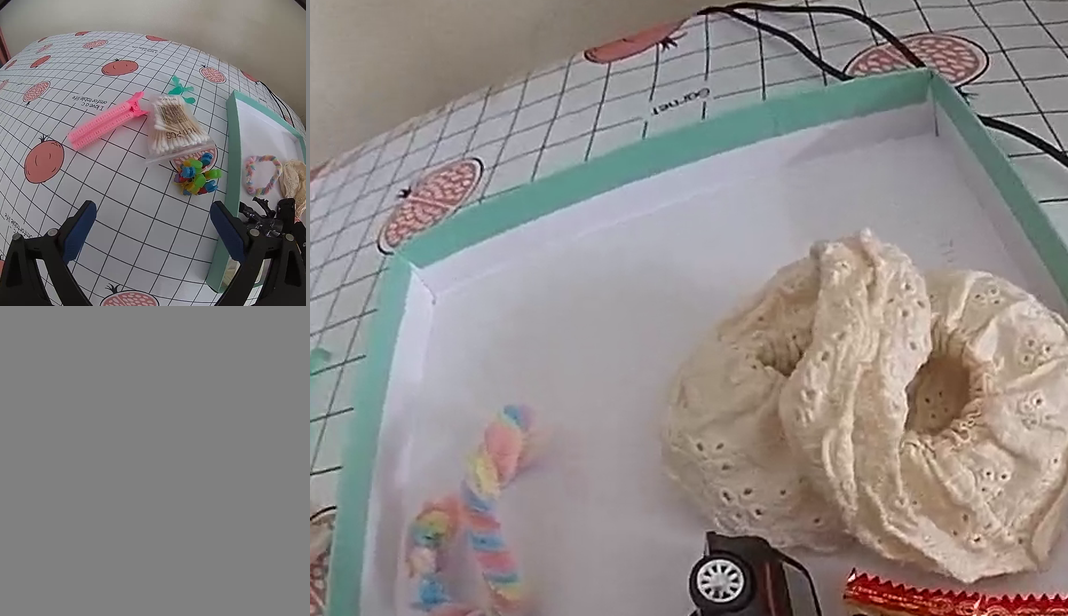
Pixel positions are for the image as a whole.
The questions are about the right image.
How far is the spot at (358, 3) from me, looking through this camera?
46.3 cm, roughly.
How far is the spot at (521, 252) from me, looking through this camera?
29.4 cm, roughly.
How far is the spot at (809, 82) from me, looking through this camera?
32.4 cm, roughly.
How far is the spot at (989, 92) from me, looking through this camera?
28.2 cm, roughly.
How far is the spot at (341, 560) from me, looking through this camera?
19.0 cm, roughly.
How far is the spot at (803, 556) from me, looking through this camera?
16.8 cm, roughly.
